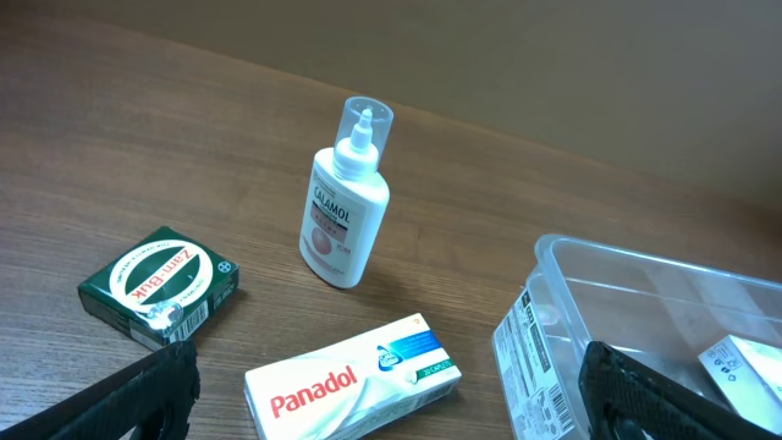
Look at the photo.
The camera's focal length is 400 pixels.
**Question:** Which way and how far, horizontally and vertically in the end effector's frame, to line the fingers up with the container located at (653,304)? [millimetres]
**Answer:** 186 millimetres to the right; 106 millimetres down.

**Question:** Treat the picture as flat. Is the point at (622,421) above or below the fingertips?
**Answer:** Below.

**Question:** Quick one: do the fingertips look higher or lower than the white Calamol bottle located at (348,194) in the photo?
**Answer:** Lower.

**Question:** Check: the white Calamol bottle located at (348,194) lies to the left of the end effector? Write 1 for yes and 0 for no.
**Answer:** 1

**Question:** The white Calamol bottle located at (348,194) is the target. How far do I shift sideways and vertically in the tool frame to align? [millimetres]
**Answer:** 28 millimetres to the left; 23 millimetres down.

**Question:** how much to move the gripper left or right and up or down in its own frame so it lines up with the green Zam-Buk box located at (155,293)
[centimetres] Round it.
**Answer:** 14 centimetres to the left; 7 centimetres down.

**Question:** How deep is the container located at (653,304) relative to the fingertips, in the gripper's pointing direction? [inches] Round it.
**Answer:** ~6 inches.

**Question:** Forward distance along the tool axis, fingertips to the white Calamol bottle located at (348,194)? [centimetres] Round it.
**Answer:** ~16 centimetres.

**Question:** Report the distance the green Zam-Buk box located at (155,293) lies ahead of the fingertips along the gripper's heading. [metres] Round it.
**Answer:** ~0.12 metres.

